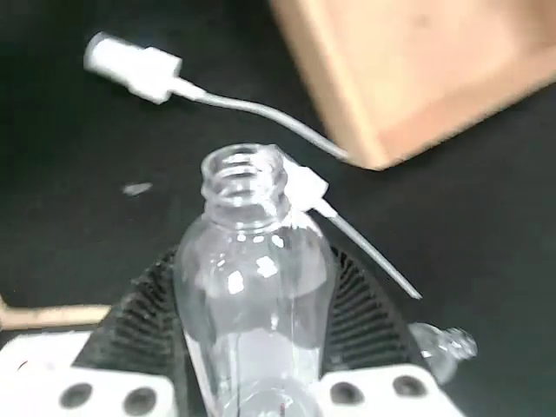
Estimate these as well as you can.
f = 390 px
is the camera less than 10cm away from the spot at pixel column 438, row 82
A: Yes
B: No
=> B
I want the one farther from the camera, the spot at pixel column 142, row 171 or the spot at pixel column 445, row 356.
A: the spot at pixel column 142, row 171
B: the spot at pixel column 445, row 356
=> B
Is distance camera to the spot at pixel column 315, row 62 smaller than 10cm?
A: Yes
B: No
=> B
